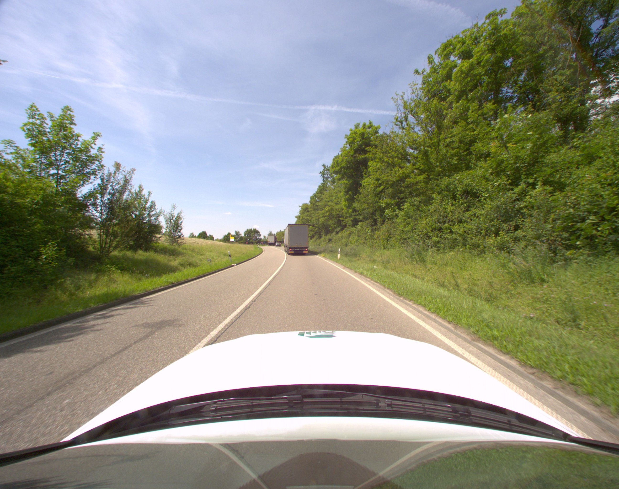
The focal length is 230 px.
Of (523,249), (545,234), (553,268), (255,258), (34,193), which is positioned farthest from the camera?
(255,258)

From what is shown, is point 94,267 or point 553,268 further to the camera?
point 94,267

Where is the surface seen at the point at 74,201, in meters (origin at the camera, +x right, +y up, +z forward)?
(-12.07, 2.07, 11.66)

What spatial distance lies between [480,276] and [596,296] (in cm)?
258

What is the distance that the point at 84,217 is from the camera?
12052 mm

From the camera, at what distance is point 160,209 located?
17.2 m

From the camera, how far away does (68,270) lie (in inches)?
353

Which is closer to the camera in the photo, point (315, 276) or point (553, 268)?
point (553, 268)

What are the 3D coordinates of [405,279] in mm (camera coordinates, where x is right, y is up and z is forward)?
(3206, -1264, 8088)

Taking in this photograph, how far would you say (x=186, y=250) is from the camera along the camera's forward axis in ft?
61.0

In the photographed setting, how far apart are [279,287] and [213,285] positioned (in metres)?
2.81

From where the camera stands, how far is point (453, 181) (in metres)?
11.9

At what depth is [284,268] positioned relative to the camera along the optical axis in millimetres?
14571

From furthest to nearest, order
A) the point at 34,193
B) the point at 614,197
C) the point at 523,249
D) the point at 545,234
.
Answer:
the point at 34,193 → the point at 523,249 → the point at 545,234 → the point at 614,197

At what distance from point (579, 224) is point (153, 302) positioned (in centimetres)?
1044

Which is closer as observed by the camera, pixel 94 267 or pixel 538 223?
pixel 538 223

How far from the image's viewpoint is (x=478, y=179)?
29.1 feet

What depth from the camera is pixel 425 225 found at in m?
11.9

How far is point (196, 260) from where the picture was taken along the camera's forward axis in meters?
16.8

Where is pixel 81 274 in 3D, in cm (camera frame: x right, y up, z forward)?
(-936, -124, 934)

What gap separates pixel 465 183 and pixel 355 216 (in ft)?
58.1

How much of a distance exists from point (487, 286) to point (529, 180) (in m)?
3.98

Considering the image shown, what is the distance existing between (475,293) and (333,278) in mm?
5181
